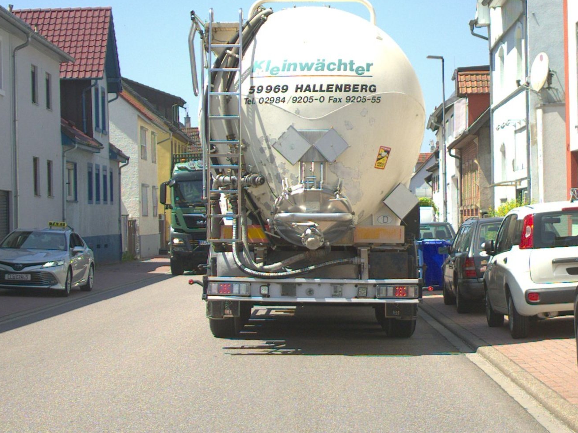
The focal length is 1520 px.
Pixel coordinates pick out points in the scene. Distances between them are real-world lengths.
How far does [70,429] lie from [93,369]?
14.6 ft

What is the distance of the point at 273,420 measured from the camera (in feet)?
35.8

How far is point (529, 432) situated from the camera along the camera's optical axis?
34.1ft

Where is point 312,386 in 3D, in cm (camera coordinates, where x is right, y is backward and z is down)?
(20, -1325, 148)

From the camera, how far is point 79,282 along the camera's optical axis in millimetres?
32297

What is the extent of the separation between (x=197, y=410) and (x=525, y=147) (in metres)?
31.5

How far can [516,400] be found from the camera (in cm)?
1215

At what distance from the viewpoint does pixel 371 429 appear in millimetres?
10549

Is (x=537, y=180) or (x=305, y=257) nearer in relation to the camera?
(x=305, y=257)

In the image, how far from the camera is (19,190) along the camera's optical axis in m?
41.2

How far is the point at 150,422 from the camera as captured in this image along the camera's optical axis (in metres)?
10.9

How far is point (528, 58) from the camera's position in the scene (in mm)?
40727

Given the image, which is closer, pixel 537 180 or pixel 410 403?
pixel 410 403

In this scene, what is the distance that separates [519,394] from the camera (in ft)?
41.3

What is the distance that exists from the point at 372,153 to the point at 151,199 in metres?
56.0

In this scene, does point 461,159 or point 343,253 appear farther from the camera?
point 461,159

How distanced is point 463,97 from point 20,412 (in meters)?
51.8

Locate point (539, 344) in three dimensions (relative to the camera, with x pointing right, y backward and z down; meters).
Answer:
(2.77, -16.75, 1.41)

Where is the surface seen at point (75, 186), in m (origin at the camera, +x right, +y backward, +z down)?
(-6.93, -49.41, -0.95)

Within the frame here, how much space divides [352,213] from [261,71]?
177 centimetres

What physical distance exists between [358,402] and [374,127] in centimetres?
444

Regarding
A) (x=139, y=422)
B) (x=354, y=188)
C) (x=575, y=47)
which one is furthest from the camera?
(x=575, y=47)

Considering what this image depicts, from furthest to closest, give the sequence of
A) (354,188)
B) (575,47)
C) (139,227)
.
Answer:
(139,227) > (575,47) > (354,188)
